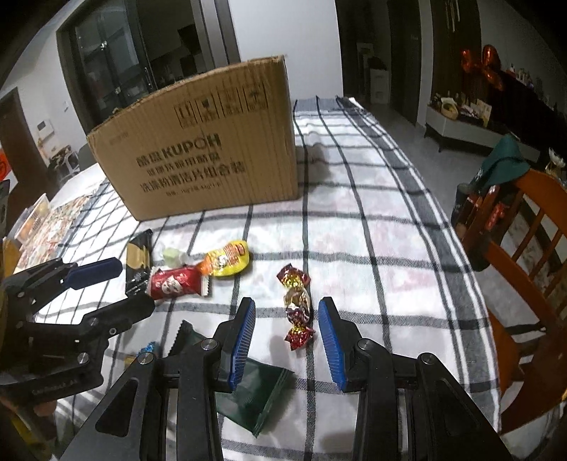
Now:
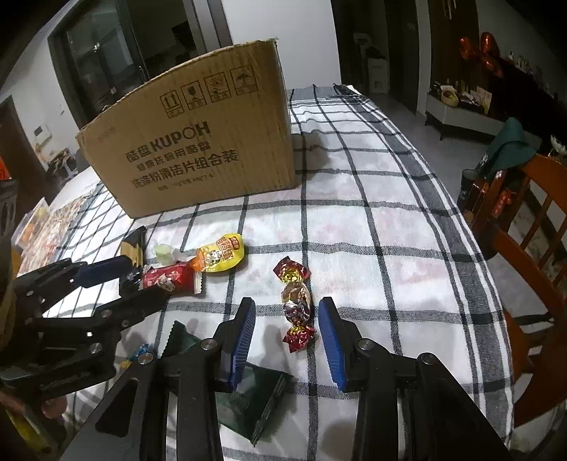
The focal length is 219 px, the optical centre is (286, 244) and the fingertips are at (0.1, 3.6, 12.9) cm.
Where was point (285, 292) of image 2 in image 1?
[288, 296]
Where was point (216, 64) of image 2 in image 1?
[230, 80]
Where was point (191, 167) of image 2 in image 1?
[200, 176]
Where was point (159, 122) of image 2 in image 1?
[172, 131]
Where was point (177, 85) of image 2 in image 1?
[192, 97]
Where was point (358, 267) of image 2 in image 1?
[354, 275]
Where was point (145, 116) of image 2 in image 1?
[158, 124]
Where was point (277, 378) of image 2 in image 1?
[279, 374]
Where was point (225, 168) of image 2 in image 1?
[232, 179]
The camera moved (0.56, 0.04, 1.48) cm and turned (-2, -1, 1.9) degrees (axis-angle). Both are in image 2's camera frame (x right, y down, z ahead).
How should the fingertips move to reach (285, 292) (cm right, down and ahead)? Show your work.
Match in image 1: (288, 296)
Lens distortion: small
Without the rotation = (288, 296) rotated by (2, 1, -1.9) degrees = (293, 288)
Shift in x = 293 - 285 = 8 px, too small to triangulate
Estimated depth ≈ 13.8 cm
Right of the camera = (x - centre x) × depth / focal length = (285 - 286) × 13.8 / 219 = -0.1 cm
Down from the camera = (y - centre y) × depth / focal length = (292 - 244) × 13.8 / 219 = 3.0 cm
From the fingertips = (right, down, depth) - fingertips = (-0.1, 3.0, 13.8) - (0.1, 3.6, 12.9) = (-0.2, -0.6, 0.9) cm
Between the fingers? maybe
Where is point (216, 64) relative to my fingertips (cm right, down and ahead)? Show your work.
Match in image 1: (230, 80)
Lens distortion: too large to triangulate
Estimated depth ≈ 11.5 cm
Right of the camera ≈ -5.2 cm
Down from the camera ≈ -13.3 cm
From the fingertips = (right, down, depth) - fingertips = (-5.2, -13.3, 11.5) - (0.1, 3.6, 12.9) = (-5.3, -16.9, -1.4) cm
Between the fingers? no
